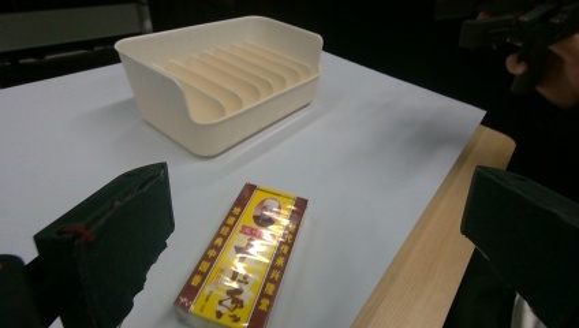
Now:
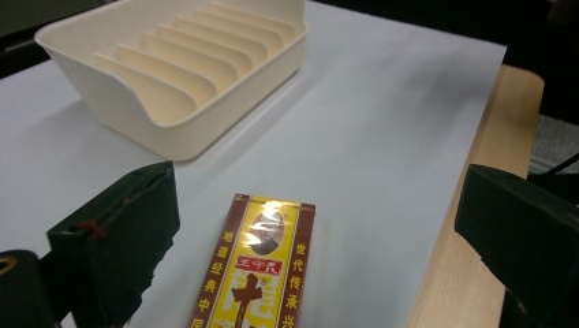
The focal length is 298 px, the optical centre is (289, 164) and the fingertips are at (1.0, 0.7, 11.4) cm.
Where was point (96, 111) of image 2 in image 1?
[142, 108]
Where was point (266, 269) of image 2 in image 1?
[263, 237]
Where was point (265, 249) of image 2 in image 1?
[264, 223]
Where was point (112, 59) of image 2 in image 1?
[164, 69]
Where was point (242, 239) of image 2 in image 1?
[247, 213]
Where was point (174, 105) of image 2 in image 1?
[208, 110]
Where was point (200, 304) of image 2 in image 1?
[208, 252]
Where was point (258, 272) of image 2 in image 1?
[256, 238]
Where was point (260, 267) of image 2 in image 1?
[258, 235]
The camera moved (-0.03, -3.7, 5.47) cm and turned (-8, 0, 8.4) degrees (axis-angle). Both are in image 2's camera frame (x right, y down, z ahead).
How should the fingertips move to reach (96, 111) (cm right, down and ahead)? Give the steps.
Match in image 1: (142, 108)
Lens distortion: small
With the camera's turn undone = (142, 108) rotated by (8, 0, -8.4) degrees = (127, 87)
Shift in x = 127 - 96 = 31 px
Pixels from centre = 127 - 289 = -162 px
Depth = (focal length * move right - pixels from centre * move ahead) / shift = (298 * (-0.03) - (-162) * 5.47) / 31 = (-8.94 - (-886.14)) / 31 = 877.2 / 31 = 28.3 cm
Right of the camera ~ -18.6 cm
Down from the camera ~ -5.1 cm
From the fingertips = (right, down, depth) - fingertips = (-18.6, -5.1, 28.3) - (1.0, 0.7, 11.4) = (-19.6, -5.8, 16.9) cm
Between the fingers? no
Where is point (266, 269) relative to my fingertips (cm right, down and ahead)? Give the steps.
Match in image 1: (263, 237)
Lens distortion: small
With the camera's turn undone = (263, 237) rotated by (8, 0, -8.4) degrees = (271, 197)
Shift in y = 197 - 269 = -72 px
Pixels from centre = 197 - 164 = 33 px
Depth = (focal length * move down - pixels from centre * move ahead) / shift = (298 * (-3.7) - 33 * 5.47) / (-72) = (-1102.6 - 180.51) / (-72) = -1283.11 / (-72) = 17.8 cm
Right of the camera = (x - centre x) * depth / focal length = (266 - 289) * 17.8 / 298 = -1.4 cm
Down from the camera = (y - centre y) * depth / focal length = (269 - 164) * 17.8 / 298 = 6.3 cm
From the fingertips = (right, down, depth) - fingertips = (-1.4, 6.3, 17.8) - (1.0, 0.7, 11.4) = (-2.4, 5.6, 6.4) cm
Between the fingers? no
